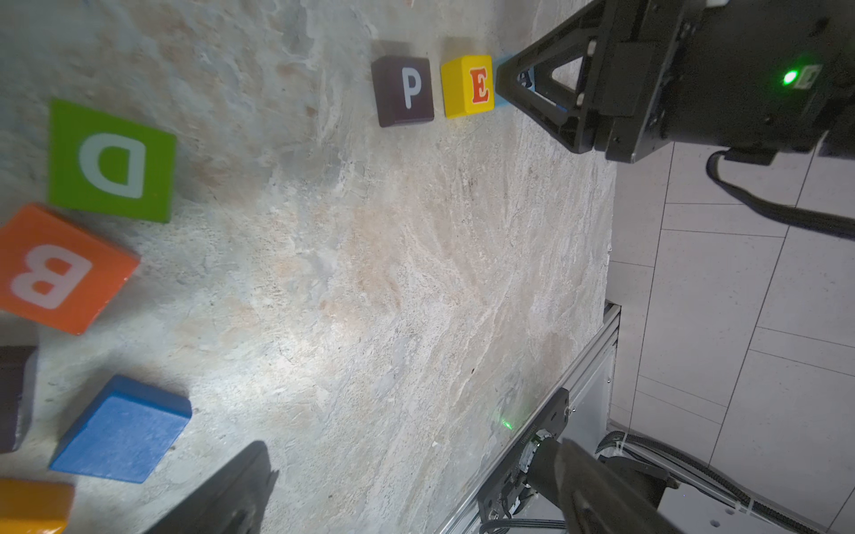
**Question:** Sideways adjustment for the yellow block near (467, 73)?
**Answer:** right: 3.1 centimetres

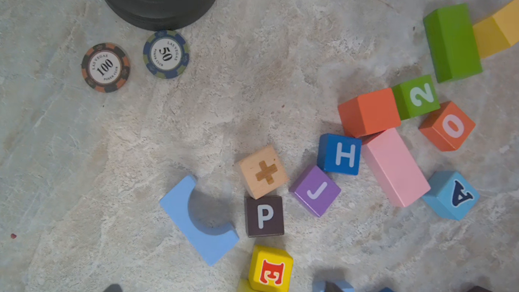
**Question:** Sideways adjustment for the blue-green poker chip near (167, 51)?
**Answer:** left: 4.9 centimetres

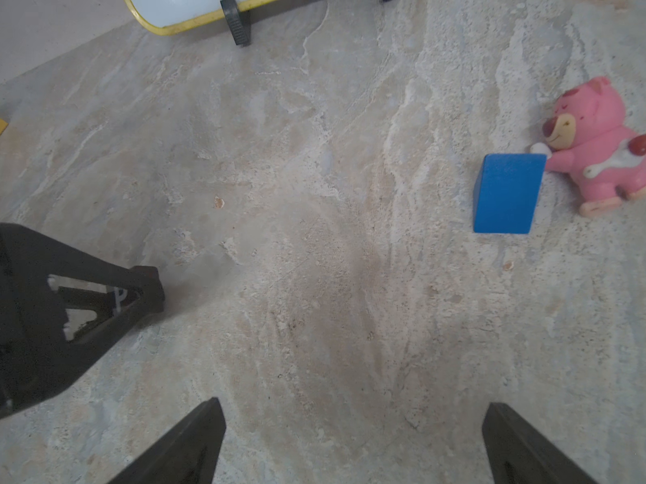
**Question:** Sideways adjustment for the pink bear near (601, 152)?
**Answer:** right: 12.6 centimetres

